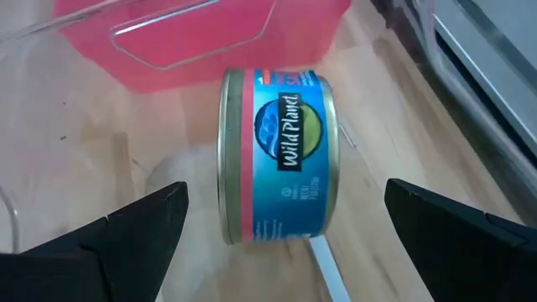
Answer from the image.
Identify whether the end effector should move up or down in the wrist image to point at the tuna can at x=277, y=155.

Up.

